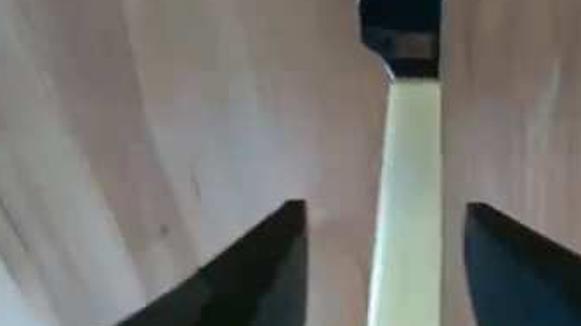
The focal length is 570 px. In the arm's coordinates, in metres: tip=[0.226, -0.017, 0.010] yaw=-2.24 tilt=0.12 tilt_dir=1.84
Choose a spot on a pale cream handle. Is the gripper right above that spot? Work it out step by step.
Pale cream handle: at (404, 221)
Going straight down, the gripper lands at: (391, 212)
Error right in the image ≈ 0.003 m
Error up in the image ≈ -0.002 m
Image right, in the arm's axes = (cos(yaw), sin(yaw)) = (cos(-2.24), sin(-2.24)) = (-0.620, -0.784)
Image up, in the arm's axes = (-sin(yaw), cos(yaw)) = (0.784, -0.620)
Move = error right × image right + error up × image up = 0.003 × (-0.620, -0.784) + (-0.002) × (0.784, -0.620) = (-0.003, -0.001) m
Goal = tip + move = (0.226, -0.017) + (-0.003, -0.001) = (0.223, -0.018) m
Length of the move = √((-0.003)² + (-0.001)²) = 0.003 m
Lined up (within 0.02 m)? 0.003 < 0.02, so yes
